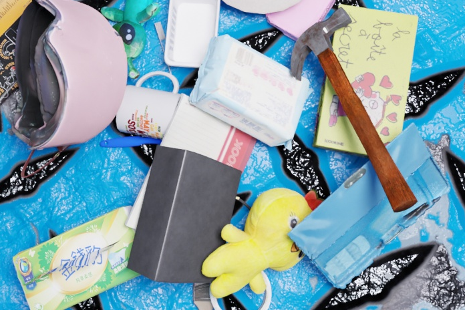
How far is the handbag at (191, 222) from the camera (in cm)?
89.4
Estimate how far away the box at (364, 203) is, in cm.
87.0
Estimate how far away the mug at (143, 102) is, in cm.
96.0
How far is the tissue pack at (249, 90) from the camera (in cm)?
92.3
